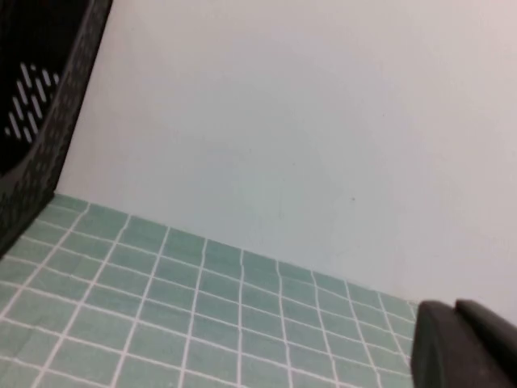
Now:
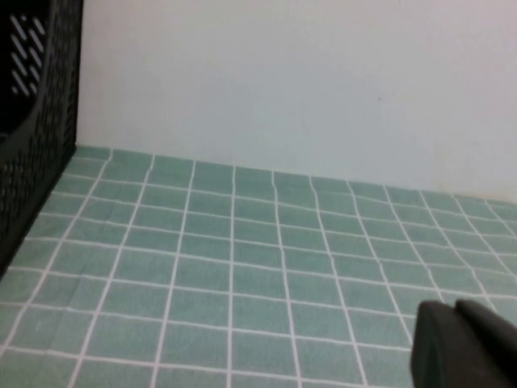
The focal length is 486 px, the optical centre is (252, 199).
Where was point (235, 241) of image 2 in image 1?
[196, 314]
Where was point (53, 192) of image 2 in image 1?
[23, 237]
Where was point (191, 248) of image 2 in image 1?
[150, 315]
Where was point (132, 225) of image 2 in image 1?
[96, 283]
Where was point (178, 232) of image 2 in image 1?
[141, 297]
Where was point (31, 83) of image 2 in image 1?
[24, 128]
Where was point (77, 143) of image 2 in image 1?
[56, 191]
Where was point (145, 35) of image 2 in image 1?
[146, 104]
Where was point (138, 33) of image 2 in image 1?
[139, 101]
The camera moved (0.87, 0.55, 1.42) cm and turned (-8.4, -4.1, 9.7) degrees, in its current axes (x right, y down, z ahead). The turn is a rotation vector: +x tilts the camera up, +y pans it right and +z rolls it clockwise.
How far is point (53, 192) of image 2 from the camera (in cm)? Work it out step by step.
Match in image 1: (23, 237)
Lens distortion: small
Corrected for the turn = (23, 237) rotated by (8.4, 4.1, -9.7) degrees = (69, 200)
Parallax in x = 69 - 53 = 16 px
Pixels from centre = 69 - 252 = -183 px
Depth = (focal length * move right - pixels from centre * move ahead) / parallax = (486 * 0.87 - (-183) * 1.42) / 16 = (422.82 - (-259.86)) / 16 = 682.68 / 16 = 42.7 cm
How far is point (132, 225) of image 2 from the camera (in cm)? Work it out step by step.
Match in image 1: (96, 283)
Lens distortion: small
Corrected for the turn = (96, 283) rotated by (8.4, 4.1, -9.7) degrees = (146, 232)
Parallax in x = 146 - 132 = 14 px
Pixels from centre = 146 - 252 = -106 px
Depth = (focal length * move right - pixels from centre * move ahead) / parallax = (486 * 0.87 - (-106) * 1.42) / 14 = (422.82 - (-150.52)) / 14 = 573.34 / 14 = 41.0 cm
